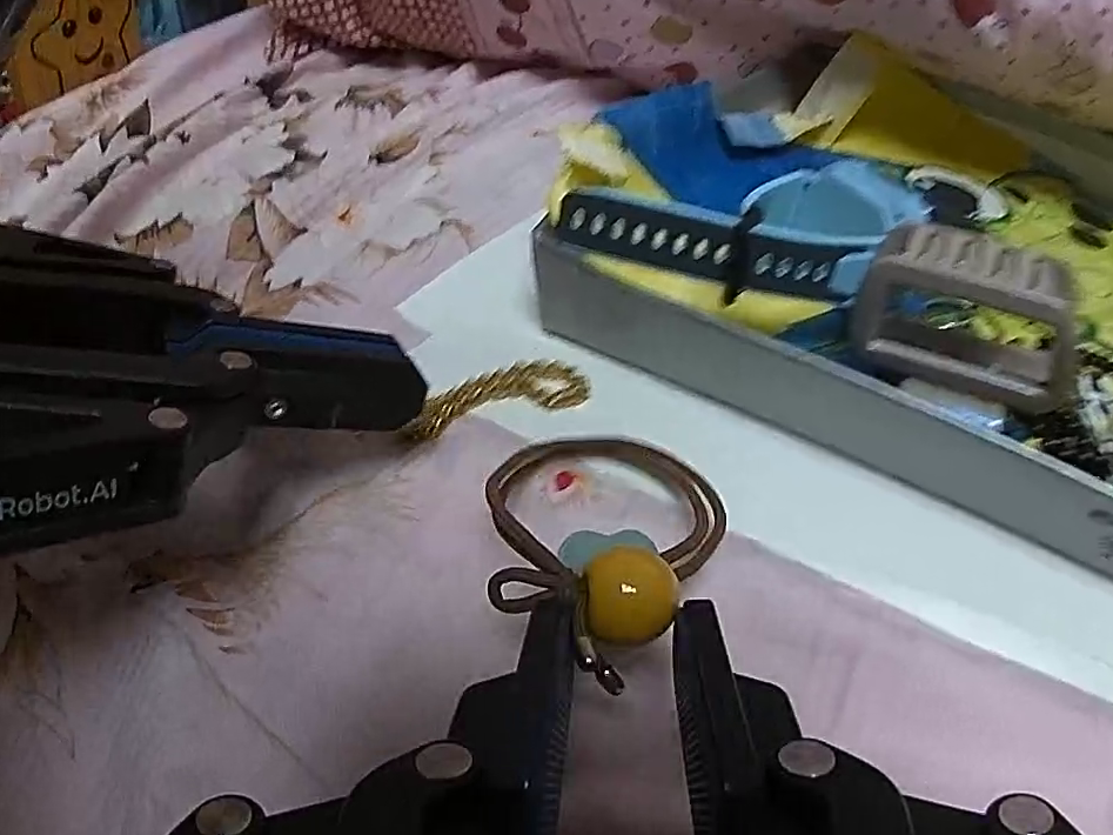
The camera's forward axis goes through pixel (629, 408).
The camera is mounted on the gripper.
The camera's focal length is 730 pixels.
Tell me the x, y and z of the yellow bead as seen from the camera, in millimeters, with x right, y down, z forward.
2, 25, 126
